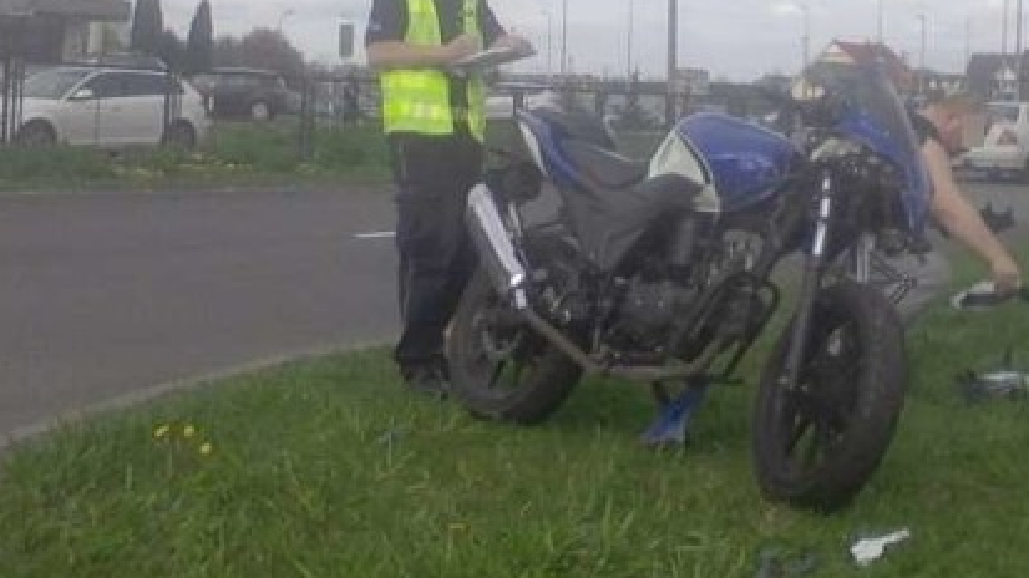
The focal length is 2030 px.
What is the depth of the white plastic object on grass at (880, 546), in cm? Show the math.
Opposite edges: (852, 559), (908, 528)
Physical span ~ 15.9 cm
Span in the image = sqrt((908 - 852)**2 + (559 - 528)**2) = 64 px
Distance from the camera = focal length * physical span / span in the image = 2030 * 15.9 / 64 = 504.3 cm
